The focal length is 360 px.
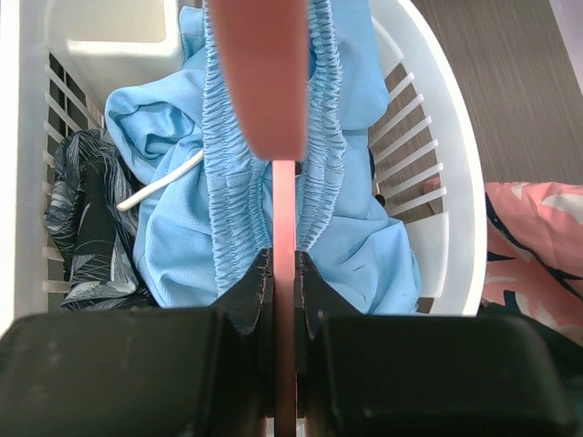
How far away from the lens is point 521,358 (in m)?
0.03

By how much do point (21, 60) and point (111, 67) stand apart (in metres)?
0.09

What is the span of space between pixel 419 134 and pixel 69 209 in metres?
0.29

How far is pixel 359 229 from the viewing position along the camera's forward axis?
30.0 cm

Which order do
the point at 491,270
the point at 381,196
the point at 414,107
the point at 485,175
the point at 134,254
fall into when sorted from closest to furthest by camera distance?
the point at 134,254, the point at 414,107, the point at 381,196, the point at 491,270, the point at 485,175

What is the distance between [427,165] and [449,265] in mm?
96

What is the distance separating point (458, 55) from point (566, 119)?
0.20 meters

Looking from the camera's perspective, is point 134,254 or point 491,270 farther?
point 491,270

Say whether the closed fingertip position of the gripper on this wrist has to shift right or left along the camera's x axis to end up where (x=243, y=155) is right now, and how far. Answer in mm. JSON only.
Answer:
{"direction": "left", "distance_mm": 31}

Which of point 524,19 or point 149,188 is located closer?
point 149,188

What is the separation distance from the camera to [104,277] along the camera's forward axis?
0.744 feet

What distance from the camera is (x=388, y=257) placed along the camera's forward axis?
11.46 inches

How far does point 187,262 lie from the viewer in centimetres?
25.1

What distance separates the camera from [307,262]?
0.13 meters

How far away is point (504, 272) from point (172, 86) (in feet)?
1.34

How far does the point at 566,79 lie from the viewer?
0.56 meters

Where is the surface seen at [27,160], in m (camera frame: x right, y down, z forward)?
(-0.164, -0.036, 0.218)

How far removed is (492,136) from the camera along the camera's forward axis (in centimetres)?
49.8

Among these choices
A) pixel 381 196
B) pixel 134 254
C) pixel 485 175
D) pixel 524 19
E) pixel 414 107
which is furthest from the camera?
pixel 524 19

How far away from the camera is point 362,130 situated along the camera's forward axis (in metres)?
0.32

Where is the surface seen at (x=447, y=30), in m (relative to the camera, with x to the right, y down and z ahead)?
(0.229, -0.277, 0.521)

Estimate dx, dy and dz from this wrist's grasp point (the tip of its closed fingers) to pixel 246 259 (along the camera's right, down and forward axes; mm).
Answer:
(-31, 13, 113)

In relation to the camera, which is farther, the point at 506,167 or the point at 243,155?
the point at 506,167

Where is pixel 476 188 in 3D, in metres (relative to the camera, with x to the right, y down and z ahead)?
(0.144, -0.024, 0.277)

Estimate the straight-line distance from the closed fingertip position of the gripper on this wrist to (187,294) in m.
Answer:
0.12

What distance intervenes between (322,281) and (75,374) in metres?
0.08

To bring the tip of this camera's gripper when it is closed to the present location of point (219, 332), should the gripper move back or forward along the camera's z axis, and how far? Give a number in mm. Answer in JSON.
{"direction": "back", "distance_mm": 109}
